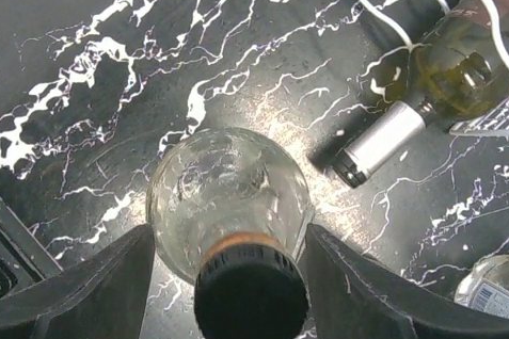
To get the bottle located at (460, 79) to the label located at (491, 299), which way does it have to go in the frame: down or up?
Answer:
down
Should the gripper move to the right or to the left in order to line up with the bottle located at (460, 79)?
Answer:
right
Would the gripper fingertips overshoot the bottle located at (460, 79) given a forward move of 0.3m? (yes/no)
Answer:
yes
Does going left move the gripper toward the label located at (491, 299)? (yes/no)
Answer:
no
